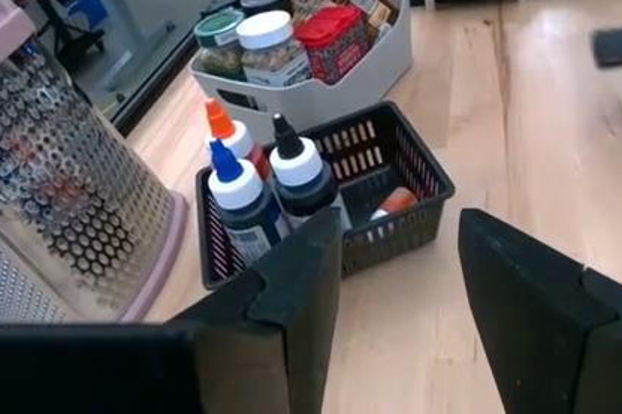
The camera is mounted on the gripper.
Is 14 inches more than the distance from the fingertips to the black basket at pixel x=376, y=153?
yep
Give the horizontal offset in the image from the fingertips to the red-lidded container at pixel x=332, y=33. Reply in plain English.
The side offset from the fingertips to the red-lidded container at pixel x=332, y=33 works out to 1.3 inches to the left.
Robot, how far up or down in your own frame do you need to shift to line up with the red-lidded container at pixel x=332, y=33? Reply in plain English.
In the tool frame, the red-lidded container at pixel x=332, y=33's up/down displacement from the approach line is 0.3 inches up.
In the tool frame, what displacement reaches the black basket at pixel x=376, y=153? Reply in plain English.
Using the gripper's own axes, the move from the fingertips to the black basket at pixel x=376, y=153 is 0.1 inches to the right, 3.1 inches down and 10.3 inches forward.
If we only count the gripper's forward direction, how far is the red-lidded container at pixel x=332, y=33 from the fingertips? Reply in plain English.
Looking down the gripper's axis, the fingertips are behind the red-lidded container at pixel x=332, y=33 by 12.9 inches.
